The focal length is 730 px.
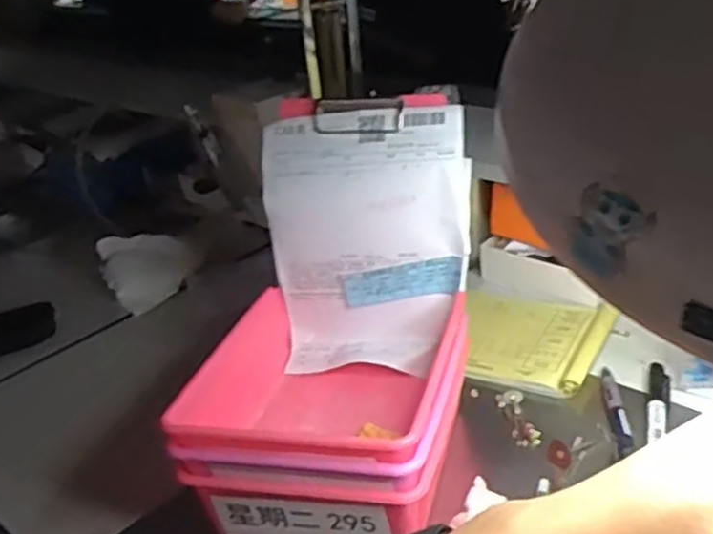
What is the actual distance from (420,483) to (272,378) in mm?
175

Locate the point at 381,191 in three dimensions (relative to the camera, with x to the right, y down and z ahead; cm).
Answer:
(1.9, -5.4, 52.2)

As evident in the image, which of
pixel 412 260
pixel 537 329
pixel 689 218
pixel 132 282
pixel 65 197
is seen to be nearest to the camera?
pixel 689 218

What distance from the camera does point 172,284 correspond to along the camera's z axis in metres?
0.780

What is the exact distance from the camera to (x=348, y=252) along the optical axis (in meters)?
0.537

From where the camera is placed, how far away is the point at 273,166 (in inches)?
21.25

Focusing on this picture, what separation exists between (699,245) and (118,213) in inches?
35.58

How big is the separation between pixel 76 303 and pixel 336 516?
0.451m

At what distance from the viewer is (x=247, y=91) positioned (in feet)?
2.893

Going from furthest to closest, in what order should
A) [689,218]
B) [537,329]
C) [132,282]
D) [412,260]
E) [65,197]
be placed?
[65,197] → [132,282] → [537,329] → [412,260] → [689,218]

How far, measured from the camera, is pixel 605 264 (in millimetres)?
192

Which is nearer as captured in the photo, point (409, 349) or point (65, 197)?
point (409, 349)

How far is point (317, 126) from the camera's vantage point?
533mm

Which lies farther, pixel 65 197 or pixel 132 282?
pixel 65 197

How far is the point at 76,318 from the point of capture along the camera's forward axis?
0.752m

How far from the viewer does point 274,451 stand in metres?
0.403

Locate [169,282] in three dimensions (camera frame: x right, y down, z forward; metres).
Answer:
(-0.192, 0.017, 0.777)

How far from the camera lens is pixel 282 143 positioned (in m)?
0.538

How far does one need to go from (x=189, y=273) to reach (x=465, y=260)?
0.374m

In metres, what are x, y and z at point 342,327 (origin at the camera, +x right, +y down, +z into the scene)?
(-0.010, 0.046, 0.559)

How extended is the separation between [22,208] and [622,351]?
0.851 meters

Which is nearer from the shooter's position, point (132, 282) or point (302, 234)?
point (302, 234)

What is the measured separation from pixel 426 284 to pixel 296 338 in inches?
4.59
